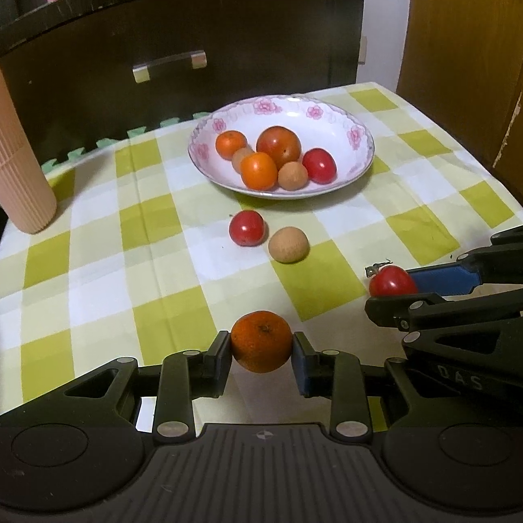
Q: If the picture loses rows of pixels from its bottom, does the small orange at (261, 336) outlast the red tomato at (248, 224)?
A: no
Q: After rotating the image 180 degrees, would the small orange at (261, 336) be shown higher than the red tomato at (248, 224)?
A: yes
